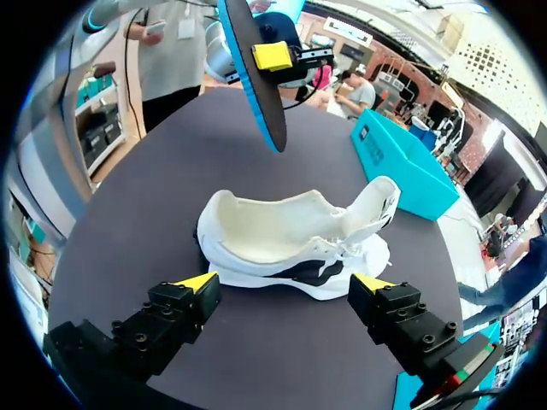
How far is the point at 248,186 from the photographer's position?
1.105 feet

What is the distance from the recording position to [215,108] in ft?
1.700

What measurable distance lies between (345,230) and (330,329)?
14.7 centimetres

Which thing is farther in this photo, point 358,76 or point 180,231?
point 358,76

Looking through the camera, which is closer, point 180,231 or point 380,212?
point 380,212

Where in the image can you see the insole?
[256, 77]

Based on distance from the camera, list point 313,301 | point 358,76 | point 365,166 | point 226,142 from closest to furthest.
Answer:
1. point 313,301
2. point 226,142
3. point 365,166
4. point 358,76

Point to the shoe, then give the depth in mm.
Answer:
[291,239], 220 mm

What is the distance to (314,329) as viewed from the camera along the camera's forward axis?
20.8cm

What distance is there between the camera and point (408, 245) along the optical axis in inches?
14.11

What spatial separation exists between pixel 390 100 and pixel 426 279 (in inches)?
206.51

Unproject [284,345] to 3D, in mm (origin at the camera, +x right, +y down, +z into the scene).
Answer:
(-2, 175, 185)

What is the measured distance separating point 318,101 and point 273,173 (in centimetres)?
175.1

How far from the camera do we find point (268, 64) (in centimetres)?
10.1

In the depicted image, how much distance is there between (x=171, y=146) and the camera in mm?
352

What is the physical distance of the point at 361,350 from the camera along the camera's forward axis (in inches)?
7.64

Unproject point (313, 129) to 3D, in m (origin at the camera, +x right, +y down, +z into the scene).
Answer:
(0.098, -0.284, 0.584)

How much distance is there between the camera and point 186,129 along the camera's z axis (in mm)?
408

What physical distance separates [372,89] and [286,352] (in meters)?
2.201
